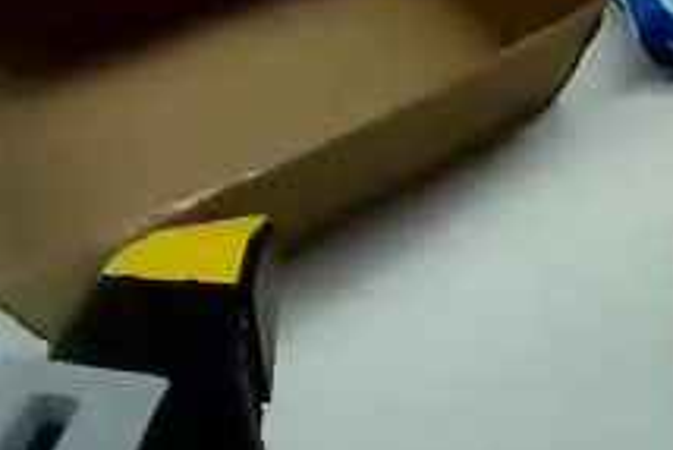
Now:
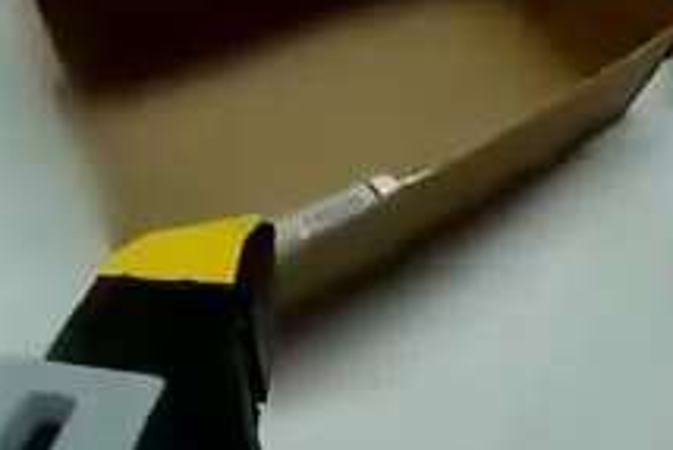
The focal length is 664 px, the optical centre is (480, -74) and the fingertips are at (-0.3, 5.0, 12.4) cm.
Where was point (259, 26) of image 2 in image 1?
[178, 13]
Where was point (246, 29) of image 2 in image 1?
[166, 16]
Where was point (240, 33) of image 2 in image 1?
[159, 20]
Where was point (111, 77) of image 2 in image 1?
[37, 66]
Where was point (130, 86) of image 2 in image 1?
[57, 74]
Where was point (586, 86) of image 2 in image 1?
[480, 71]
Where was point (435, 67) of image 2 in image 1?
[352, 47]
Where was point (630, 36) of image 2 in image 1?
[544, 17]
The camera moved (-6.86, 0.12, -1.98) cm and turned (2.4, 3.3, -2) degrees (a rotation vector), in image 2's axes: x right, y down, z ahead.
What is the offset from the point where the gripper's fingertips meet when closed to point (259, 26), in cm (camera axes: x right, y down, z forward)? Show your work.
Same point in image 1: (178, 13)
Lens distortion: too large to triangulate
Depth ≈ 35.1 cm
Right of the camera ≈ -12.3 cm
Down from the camera ≈ 5.6 cm
From the fingertips = (right, down, depth) − fingertips = (-12.3, 5.6, 35.1) − (-0.3, 5.0, 12.4) = (-12.0, 0.6, 22.7) cm
Between the fingers? no
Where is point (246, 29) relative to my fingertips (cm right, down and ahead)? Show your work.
Same point in image 1: (166, 16)
Lens distortion: too large to triangulate
Depth ≈ 34.6 cm
Right of the camera ≈ -12.9 cm
Down from the camera ≈ 5.7 cm
From the fingertips = (right, down, depth) − fingertips = (-12.9, 5.7, 34.6) − (-0.3, 5.0, 12.4) = (-12.6, 0.7, 22.2) cm
Between the fingers? no
